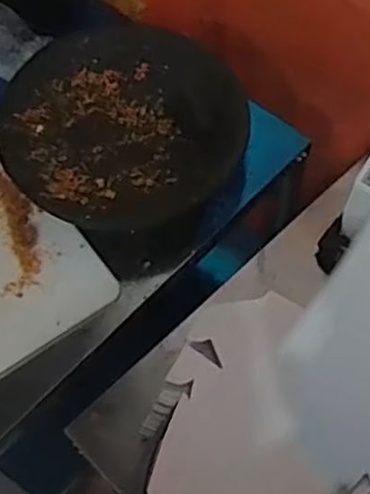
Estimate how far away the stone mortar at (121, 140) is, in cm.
97.3
